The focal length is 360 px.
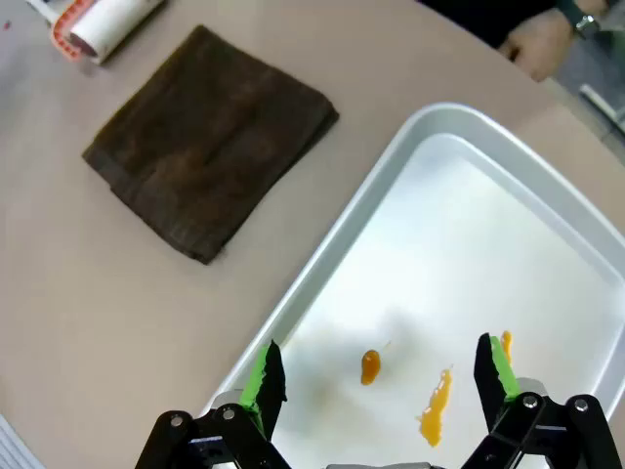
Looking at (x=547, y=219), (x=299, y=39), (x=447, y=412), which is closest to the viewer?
(x=447, y=412)

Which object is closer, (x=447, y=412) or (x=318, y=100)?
(x=447, y=412)

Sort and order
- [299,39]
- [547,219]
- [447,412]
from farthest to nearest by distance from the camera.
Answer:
[299,39] → [547,219] → [447,412]

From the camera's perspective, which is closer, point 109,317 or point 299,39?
point 109,317

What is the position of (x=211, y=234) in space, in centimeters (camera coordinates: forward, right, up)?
(24.0, -6.6, 0.7)

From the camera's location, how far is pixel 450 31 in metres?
0.279

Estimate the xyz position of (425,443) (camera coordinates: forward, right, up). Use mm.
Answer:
(225, 87, -145)

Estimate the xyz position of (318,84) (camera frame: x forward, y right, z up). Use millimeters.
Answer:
(270, 9, 131)

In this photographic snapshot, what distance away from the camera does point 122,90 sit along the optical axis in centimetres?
27.6

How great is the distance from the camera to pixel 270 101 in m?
0.259

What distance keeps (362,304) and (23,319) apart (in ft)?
0.974

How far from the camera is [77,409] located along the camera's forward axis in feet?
0.765

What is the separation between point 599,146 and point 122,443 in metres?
0.510

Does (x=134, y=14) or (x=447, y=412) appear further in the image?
(x=134, y=14)

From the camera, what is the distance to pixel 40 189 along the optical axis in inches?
10.39

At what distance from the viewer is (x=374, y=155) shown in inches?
10.21

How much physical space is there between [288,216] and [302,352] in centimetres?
9.6

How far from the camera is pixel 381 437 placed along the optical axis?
0.227m

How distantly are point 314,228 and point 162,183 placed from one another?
11.7cm

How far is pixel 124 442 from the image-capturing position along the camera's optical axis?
0.229 meters

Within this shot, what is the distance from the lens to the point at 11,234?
25.8 centimetres

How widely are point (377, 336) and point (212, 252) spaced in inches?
5.05

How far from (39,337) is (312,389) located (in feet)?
0.786
